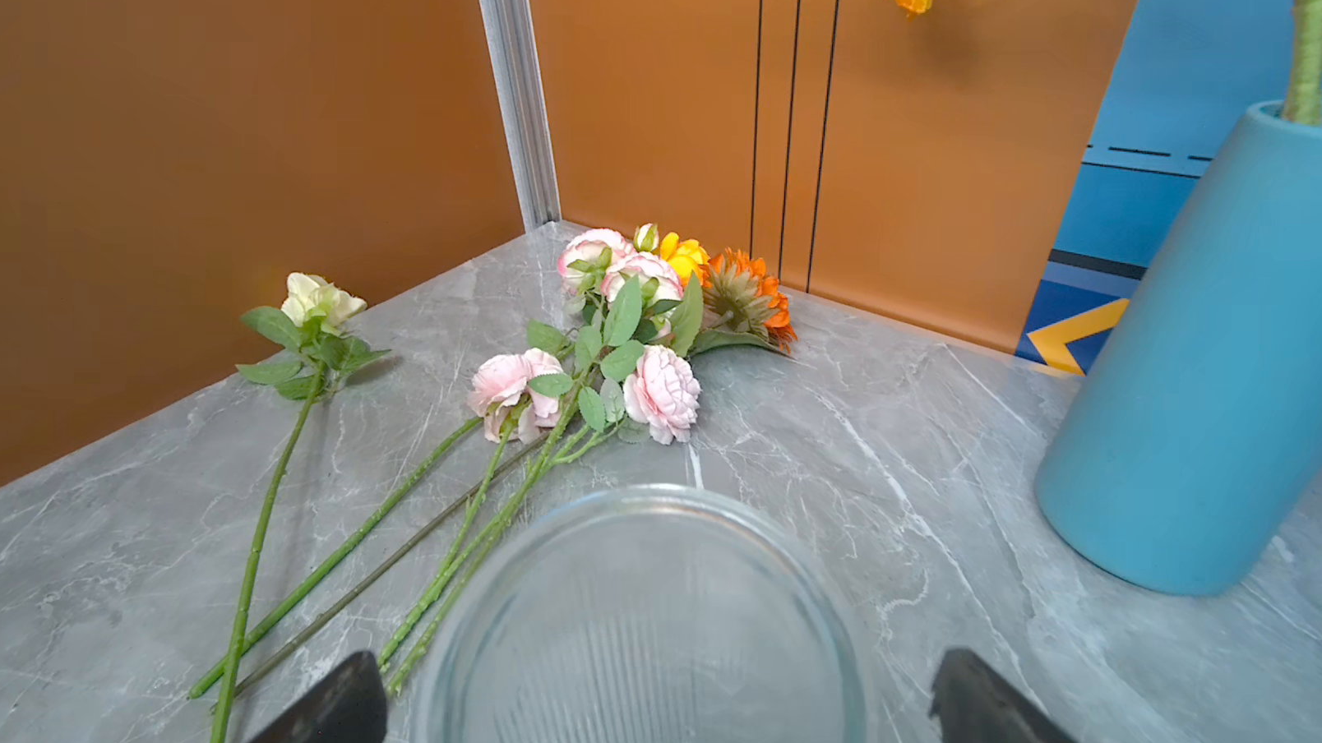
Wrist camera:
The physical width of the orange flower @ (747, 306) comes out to 3.2 inches.
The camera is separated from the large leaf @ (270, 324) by 20.7 inches.
